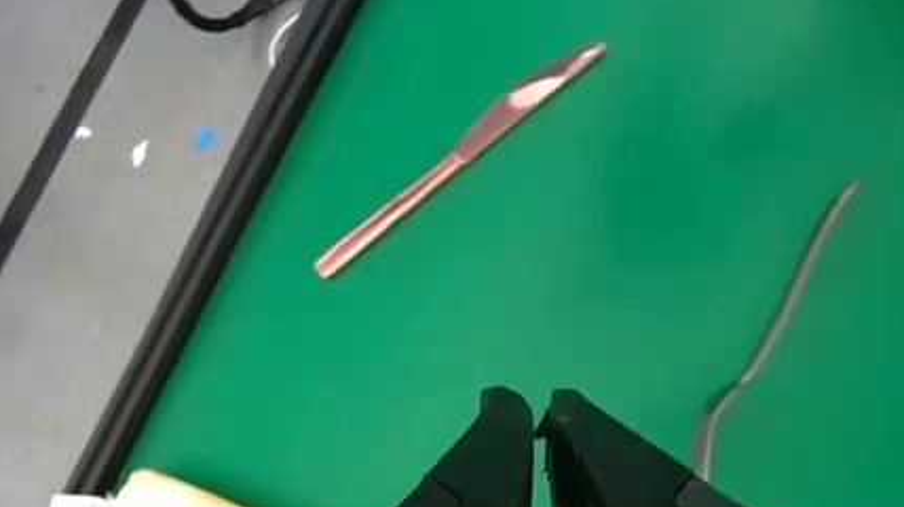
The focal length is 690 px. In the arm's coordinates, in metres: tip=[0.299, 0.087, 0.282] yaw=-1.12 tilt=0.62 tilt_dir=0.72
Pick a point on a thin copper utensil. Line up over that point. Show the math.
Thin copper utensil: pixel (520, 102)
Going straight down, the gripper lands at: (593, 466)
Error right in the image ≈ -0.036 m
Error up in the image ≈ 0.225 m
Image right, in the arm's axes = (cos(yaw), sin(yaw)) = (cos(-1.12), sin(-1.12)) = (0.436, -0.900)
Image up, in the arm's axes = (-sin(yaw), cos(yaw)) = (0.900, 0.436)
Move = error right · image right + error up · image up = -0.036 · (0.436, -0.900) + 0.225 · (0.900, 0.436) = (0.187, 0.131) m
Goal = tip + move = (0.299, 0.087) + (0.187, 0.131) = (0.486, 0.218) m
Distance to move = √(0.187² + 0.131²) = 0.228 m
Already lined up (within 0.02 m)? 0.228 ≥ 0.02, so no
